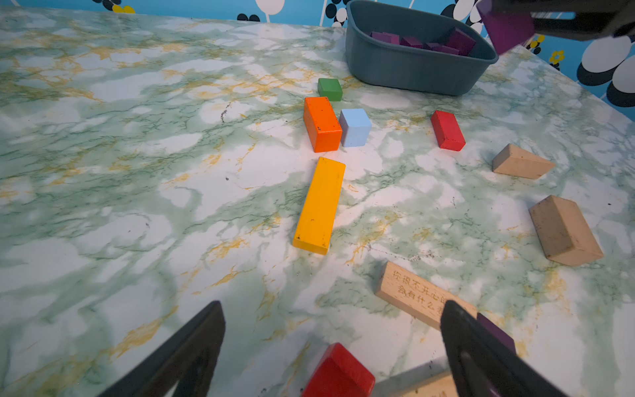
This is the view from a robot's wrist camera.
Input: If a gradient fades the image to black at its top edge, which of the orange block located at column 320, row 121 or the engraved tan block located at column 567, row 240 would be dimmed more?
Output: the orange block
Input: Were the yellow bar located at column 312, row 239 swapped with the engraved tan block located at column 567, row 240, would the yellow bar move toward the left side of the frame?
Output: no
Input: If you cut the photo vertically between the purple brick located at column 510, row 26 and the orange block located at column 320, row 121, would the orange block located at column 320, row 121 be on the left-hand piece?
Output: yes
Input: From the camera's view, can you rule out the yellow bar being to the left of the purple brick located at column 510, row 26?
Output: no
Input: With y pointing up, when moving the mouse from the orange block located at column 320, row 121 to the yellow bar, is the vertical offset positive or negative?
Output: negative
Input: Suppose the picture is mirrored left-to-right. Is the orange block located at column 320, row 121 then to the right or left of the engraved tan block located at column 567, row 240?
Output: right
